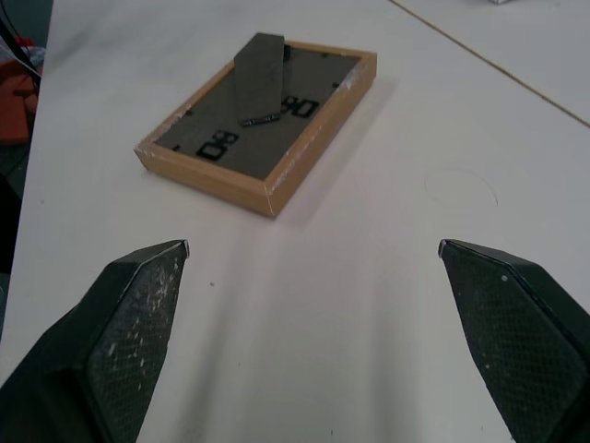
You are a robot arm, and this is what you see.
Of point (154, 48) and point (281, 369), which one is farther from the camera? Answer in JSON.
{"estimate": "point (154, 48)"}
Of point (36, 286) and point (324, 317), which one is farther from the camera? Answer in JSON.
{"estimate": "point (36, 286)"}
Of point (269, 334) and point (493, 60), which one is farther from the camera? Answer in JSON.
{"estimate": "point (493, 60)"}
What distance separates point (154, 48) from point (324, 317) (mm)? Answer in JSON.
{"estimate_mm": 331}
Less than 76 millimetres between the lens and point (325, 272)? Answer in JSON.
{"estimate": false}
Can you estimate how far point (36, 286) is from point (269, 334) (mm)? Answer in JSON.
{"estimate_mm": 141}
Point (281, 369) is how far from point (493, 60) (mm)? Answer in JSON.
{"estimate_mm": 261}
